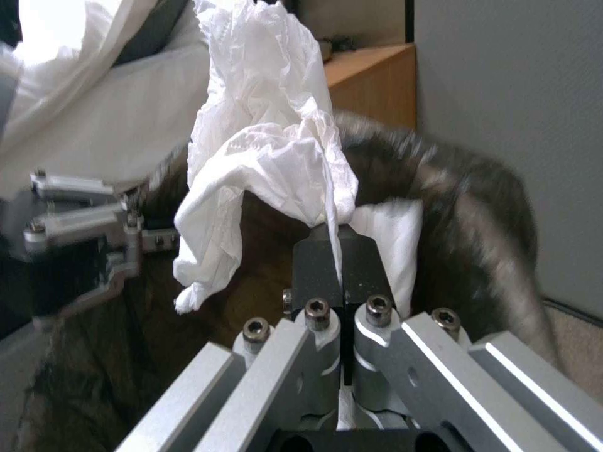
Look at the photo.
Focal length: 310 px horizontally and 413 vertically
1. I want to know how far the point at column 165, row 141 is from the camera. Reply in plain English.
Estimated at 29.2 inches.
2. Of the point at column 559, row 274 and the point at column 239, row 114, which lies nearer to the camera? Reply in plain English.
That's the point at column 239, row 114.
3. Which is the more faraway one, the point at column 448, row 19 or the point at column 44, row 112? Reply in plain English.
I think the point at column 448, row 19.
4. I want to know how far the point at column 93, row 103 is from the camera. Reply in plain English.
I'd say 23.8 inches.
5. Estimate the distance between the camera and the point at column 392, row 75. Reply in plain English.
I'd say 24.5 inches.
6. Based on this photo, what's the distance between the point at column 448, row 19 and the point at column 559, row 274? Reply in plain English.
About 18.0 inches apart.
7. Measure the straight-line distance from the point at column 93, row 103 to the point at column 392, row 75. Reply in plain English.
Just about 23.8 inches.
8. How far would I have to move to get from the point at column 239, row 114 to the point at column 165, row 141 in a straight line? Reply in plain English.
Roughly 26.2 inches.
